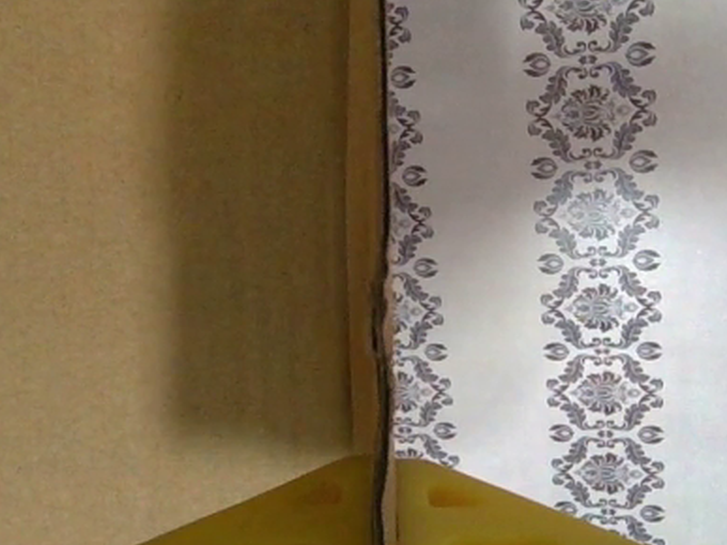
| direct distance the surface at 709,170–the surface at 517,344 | 15.6 cm |
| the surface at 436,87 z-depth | 42.2 cm |
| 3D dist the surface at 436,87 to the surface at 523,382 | 19.7 cm |
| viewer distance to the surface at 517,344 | 47.2 cm |
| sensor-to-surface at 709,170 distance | 40.1 cm |
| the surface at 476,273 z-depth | 46.0 cm |
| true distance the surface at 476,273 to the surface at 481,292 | 1.3 cm |
